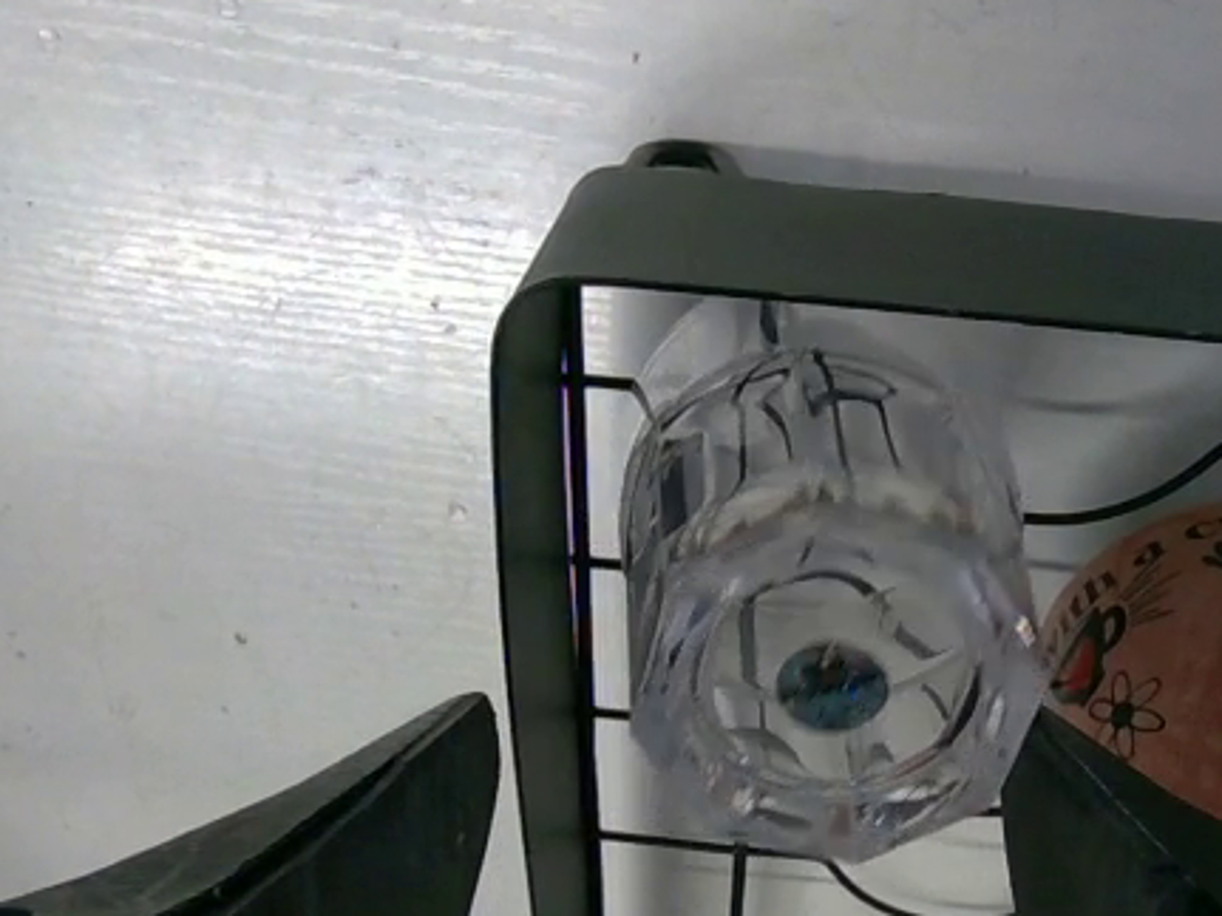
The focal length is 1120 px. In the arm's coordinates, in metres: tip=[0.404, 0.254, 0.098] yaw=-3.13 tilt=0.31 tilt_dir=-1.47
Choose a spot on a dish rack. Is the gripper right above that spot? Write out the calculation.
Dish rack: pixel (676, 222)
Where the gripper would land: (741, 725)
Gap right in the image ≈ -0.008 m
Gap up in the image ≈ 0.061 m
Image right, in the arm's axes = (cos(yaw), sin(yaw)) = (cos(-3.13), sin(-3.13)) = (-1.000, -0.012)
Image up, in the arm's axes = (-sin(yaw), cos(yaw)) = (0.012, -1.000)
Move = gap right × image right + gap up × image up = -0.008 × (-1.000, -0.012) + 0.061 × (0.012, -1.000) = (0.009, -0.061) m
Goal = tip + move = (0.404, 0.254) + (0.009, -0.061) = (0.413, 0.193) m
Distance to move = √(0.009² + (-0.061)²) = 0.062 m
Lined up (within 0.02 m)? 0.062 ≥ 0.02, so no
